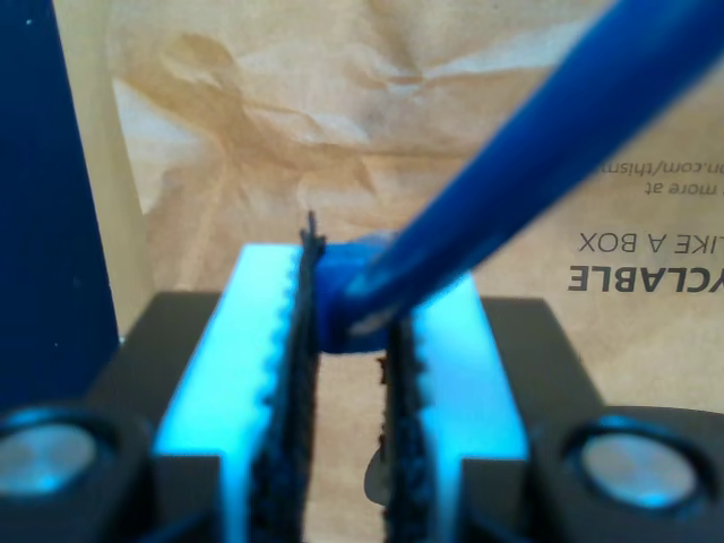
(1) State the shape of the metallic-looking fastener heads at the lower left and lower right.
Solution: Round
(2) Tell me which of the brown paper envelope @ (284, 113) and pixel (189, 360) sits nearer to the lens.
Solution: pixel (189, 360)
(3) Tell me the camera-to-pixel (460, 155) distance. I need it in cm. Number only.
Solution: 24.9
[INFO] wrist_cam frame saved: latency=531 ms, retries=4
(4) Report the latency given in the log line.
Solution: 531 ms
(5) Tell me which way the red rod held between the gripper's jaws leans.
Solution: The rod between the jaws is blue, not red, and it leans up to the right.
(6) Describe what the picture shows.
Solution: A gripper with two jaws holds a blue object with a long rod-like part above crumpled brown paper packaging with dark printing on it.
